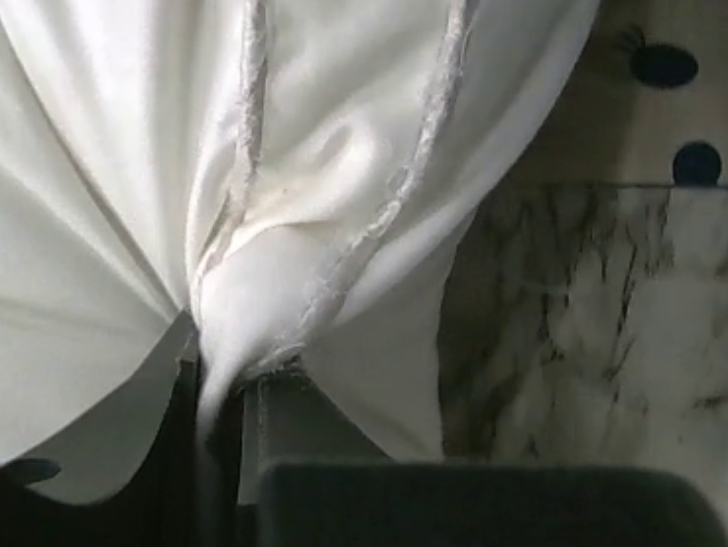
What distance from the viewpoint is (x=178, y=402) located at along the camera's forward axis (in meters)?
0.09

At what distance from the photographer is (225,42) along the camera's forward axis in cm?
10.9

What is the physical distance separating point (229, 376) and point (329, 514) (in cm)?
7.6

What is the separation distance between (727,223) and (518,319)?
0.247ft

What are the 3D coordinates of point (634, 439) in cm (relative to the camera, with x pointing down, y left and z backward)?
(5.1, -8.2, -25.3)

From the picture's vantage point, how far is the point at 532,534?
0.03 m

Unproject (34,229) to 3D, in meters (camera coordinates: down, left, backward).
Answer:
(-0.008, 0.060, -0.135)

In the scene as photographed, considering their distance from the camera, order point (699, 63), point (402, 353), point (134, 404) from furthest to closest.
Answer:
point (699, 63) > point (402, 353) > point (134, 404)

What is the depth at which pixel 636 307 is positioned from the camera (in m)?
0.25

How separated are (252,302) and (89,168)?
46 millimetres

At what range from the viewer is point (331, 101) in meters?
0.11

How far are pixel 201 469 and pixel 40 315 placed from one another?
68mm

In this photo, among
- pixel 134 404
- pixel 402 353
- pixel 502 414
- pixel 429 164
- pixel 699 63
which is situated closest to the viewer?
pixel 134 404

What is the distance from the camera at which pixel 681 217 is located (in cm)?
23.8

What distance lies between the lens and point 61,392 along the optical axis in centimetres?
14.0

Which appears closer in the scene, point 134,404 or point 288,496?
point 288,496

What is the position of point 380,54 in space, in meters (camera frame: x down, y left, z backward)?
(-0.032, -0.002, -0.112)

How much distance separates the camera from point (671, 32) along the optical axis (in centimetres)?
23.4

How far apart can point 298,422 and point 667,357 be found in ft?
0.60

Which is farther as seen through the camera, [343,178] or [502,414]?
[502,414]

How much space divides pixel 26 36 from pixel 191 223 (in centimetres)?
4.3

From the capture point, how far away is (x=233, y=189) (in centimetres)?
11.4

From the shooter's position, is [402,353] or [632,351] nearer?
[402,353]
